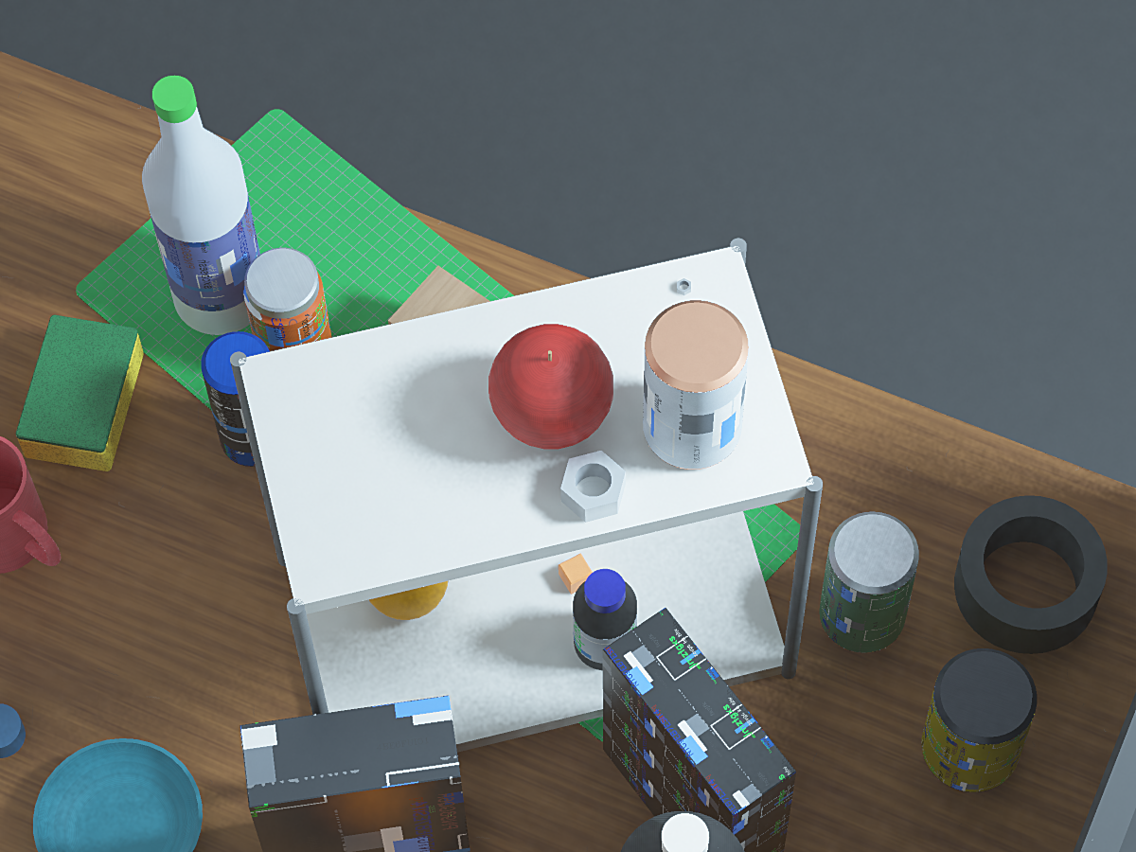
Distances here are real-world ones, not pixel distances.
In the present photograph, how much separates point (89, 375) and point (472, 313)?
17.52 inches

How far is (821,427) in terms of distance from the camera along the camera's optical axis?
2452mm

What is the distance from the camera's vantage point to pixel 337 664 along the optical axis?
235.0 cm

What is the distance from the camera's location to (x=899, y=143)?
10.781 feet

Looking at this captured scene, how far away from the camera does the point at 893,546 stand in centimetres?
227.2

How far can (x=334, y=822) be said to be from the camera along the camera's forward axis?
216.2 cm

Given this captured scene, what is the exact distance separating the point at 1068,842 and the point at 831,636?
23.4 centimetres

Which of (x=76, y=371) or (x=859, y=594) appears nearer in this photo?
(x=859, y=594)

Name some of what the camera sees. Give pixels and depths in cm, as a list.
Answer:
- sponge (79, 393): 242.8 cm
- can (694, 383): 195.6 cm

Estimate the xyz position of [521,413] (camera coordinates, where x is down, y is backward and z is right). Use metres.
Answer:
(-0.008, -2.018, -0.030)

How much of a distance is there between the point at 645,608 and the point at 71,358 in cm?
49.4

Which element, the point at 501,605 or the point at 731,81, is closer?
the point at 501,605

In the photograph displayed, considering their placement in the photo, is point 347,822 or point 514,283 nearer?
point 347,822

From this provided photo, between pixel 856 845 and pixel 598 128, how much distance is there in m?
1.194

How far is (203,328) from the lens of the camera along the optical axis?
2486mm

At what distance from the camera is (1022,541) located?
2.404m

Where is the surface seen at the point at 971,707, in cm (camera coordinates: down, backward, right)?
(20.2, -222.9, 29.0)

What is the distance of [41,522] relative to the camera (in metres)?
2.396
